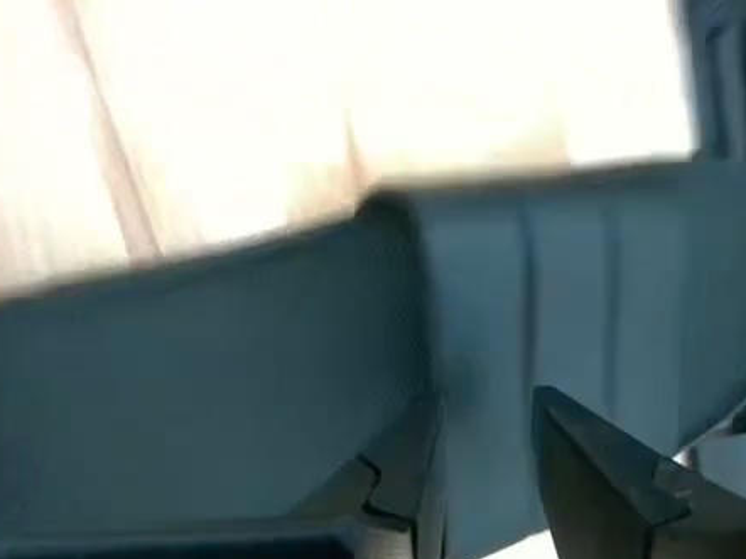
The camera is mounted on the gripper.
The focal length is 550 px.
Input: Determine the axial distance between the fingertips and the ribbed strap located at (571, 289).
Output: 2.0 inches
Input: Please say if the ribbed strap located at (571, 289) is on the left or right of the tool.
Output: Right
